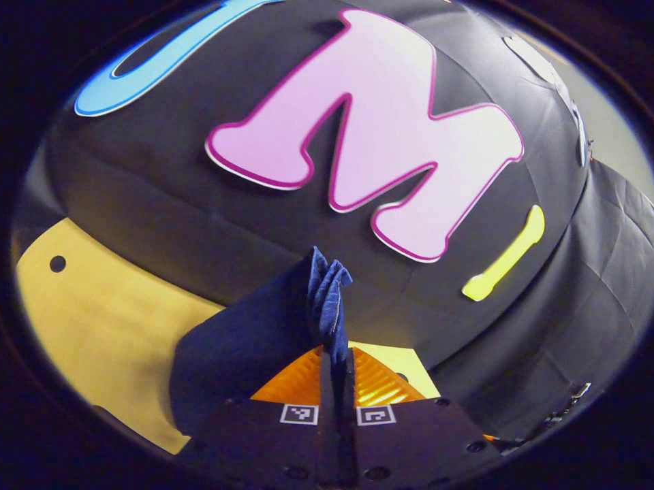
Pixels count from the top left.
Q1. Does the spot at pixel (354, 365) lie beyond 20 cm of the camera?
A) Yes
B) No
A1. B

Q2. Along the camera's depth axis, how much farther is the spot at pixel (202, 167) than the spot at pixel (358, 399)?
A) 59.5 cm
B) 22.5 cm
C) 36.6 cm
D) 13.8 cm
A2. D

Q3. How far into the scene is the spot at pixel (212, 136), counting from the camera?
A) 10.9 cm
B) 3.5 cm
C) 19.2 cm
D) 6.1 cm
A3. C

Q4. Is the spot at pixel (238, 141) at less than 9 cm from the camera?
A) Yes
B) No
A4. B

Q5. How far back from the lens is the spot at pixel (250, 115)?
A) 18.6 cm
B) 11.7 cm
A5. A

